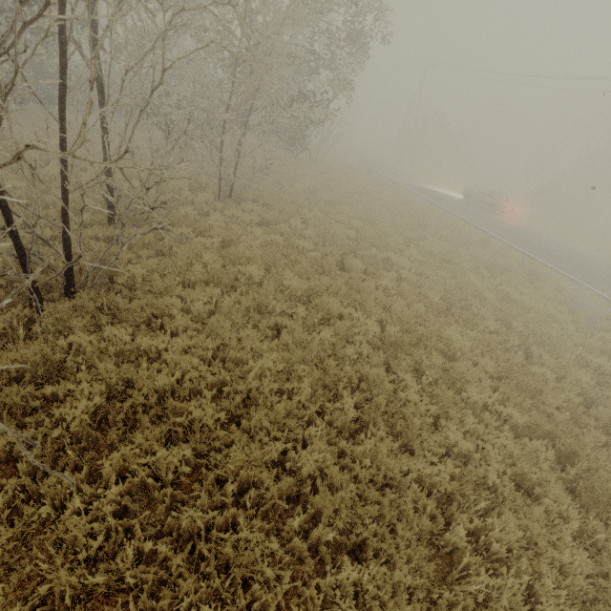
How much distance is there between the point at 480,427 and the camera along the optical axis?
17.4 ft

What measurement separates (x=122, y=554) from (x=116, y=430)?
5.44ft

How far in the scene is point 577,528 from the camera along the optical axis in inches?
172

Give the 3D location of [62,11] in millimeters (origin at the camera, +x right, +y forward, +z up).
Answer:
(-3433, 4316, 4148)

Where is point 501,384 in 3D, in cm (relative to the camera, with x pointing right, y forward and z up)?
(407, 634, -163)

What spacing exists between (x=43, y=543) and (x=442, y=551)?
452cm

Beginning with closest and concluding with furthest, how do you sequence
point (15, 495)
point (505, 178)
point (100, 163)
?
point (100, 163)
point (15, 495)
point (505, 178)

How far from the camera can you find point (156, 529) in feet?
11.0

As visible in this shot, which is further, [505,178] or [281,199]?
[505,178]

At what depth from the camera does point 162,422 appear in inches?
163

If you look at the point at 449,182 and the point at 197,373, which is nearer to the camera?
the point at 197,373

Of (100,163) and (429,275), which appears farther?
(429,275)

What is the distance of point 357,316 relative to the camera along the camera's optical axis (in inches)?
278

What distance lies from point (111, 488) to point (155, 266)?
4.62 metres

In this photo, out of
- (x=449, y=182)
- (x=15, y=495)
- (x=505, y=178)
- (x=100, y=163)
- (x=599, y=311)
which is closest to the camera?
(x=100, y=163)

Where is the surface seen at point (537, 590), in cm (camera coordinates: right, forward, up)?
(256, 337, -315)

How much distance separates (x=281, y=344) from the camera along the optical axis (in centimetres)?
625

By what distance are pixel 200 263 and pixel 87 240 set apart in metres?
2.66

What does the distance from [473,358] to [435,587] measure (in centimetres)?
476

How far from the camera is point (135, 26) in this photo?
46.5 feet

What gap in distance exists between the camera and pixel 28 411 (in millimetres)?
3861

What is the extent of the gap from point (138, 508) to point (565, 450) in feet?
22.0
